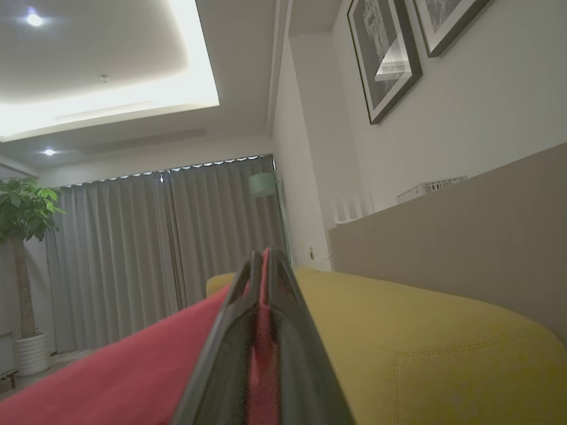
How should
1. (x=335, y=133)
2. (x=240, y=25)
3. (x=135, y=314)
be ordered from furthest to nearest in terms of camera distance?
(x=135, y=314) > (x=240, y=25) > (x=335, y=133)

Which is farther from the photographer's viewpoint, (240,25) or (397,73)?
(240,25)

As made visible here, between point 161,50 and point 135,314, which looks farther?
point 135,314

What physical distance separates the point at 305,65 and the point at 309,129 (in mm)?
420

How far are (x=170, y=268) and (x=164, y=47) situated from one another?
2.355m

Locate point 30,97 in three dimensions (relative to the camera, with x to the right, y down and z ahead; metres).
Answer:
(-2.228, -1.027, 2.434)

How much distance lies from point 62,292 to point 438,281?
409.3 cm

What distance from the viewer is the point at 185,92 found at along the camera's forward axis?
2.798 metres

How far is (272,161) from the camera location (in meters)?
3.842

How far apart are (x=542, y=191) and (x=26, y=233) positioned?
12.307ft

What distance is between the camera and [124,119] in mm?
2922

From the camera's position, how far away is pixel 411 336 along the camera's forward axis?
410 millimetres

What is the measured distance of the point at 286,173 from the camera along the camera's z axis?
9.686 ft

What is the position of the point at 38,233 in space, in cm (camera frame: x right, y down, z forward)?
(-244.5, 20.1, 269.6)

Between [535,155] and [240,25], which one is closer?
[535,155]

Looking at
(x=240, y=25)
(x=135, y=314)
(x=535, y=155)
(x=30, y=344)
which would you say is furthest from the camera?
(x=135, y=314)

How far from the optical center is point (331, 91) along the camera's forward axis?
1.895 m

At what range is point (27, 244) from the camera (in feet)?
9.878

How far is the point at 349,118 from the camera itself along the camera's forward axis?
1859 millimetres

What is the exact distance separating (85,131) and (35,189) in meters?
0.806

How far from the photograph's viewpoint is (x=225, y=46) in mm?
2276

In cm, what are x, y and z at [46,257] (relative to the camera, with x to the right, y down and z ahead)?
(-290.0, 54.5, 329.9)

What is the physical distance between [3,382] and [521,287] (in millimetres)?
3719
